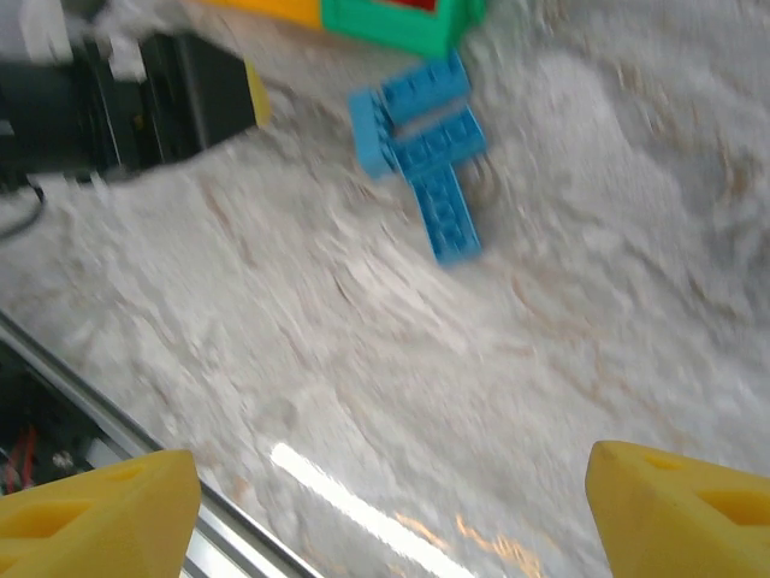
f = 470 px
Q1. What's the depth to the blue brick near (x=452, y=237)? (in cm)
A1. Depth: 32.1cm.

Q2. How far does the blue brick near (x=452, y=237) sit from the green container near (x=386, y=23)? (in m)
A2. They're about 0.180m apart.

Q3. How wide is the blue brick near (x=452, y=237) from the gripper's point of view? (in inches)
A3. Close to 1.2in.

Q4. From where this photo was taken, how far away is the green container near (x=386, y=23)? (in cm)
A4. Its depth is about 35.9cm.

